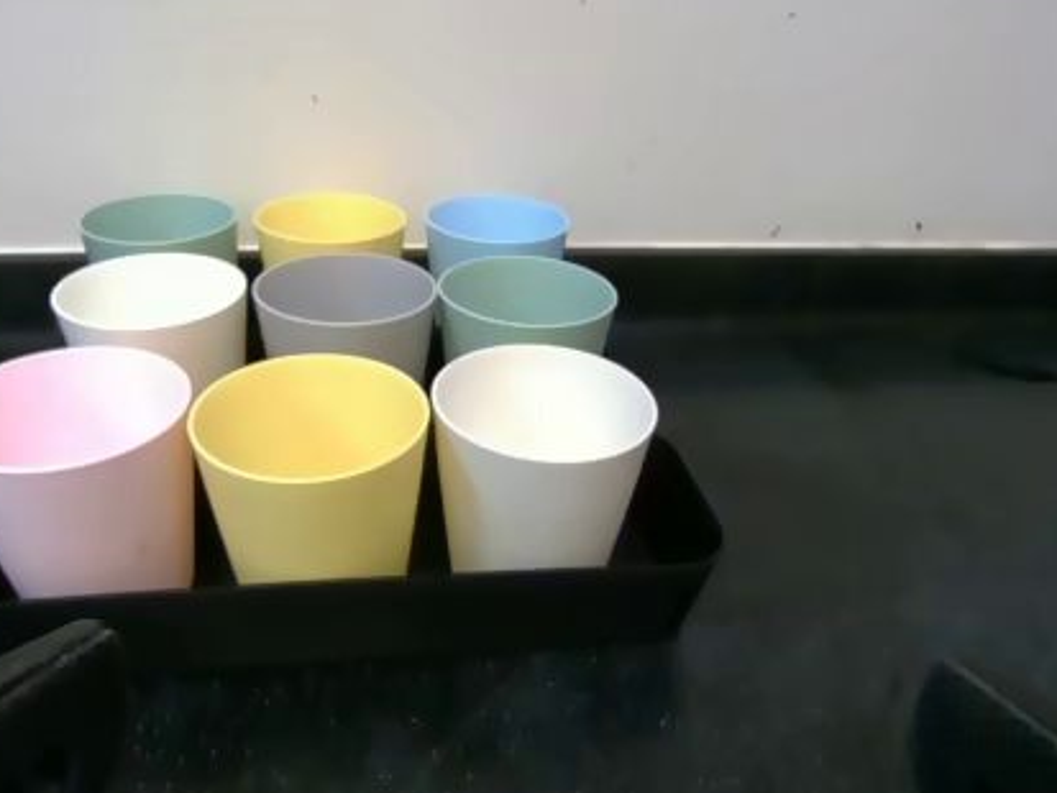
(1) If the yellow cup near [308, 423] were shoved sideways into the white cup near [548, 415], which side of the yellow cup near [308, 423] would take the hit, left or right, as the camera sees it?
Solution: Right
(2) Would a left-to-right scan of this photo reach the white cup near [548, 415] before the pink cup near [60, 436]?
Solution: No
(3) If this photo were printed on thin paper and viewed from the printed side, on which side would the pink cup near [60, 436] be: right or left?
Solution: Left
